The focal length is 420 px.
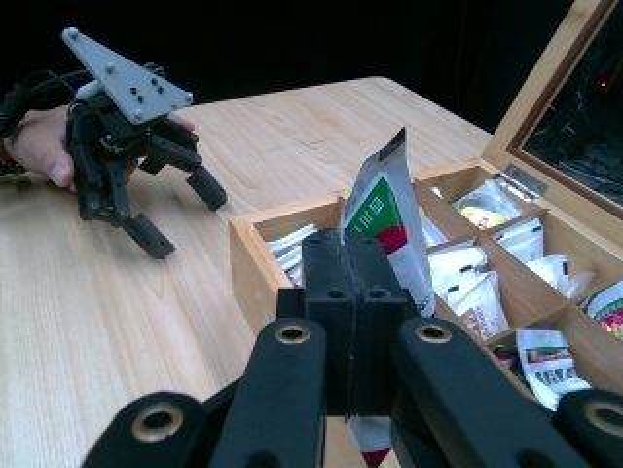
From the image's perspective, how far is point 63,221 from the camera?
1.230 ft

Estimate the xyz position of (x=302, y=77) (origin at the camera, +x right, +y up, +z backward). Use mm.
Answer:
(-29, 510, -1373)

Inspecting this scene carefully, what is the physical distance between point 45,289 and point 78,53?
0.17 m

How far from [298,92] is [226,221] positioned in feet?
1.08

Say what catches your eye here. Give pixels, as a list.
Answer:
- sachet (390,221)

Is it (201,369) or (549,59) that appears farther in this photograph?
(549,59)

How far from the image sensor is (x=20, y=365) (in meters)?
0.27

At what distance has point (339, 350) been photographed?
3.12 inches

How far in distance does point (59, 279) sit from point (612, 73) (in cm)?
43.9

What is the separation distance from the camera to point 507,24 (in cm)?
142.2

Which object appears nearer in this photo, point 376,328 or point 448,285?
point 376,328

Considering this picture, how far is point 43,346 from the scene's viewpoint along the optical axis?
0.908 feet

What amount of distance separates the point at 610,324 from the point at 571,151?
0.14 metres

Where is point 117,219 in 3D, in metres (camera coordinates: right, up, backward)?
(-0.148, 0.011, -0.320)

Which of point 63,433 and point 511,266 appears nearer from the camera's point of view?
point 63,433

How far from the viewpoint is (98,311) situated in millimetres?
303

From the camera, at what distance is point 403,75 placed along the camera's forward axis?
157.1 centimetres

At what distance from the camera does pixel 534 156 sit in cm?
34.4
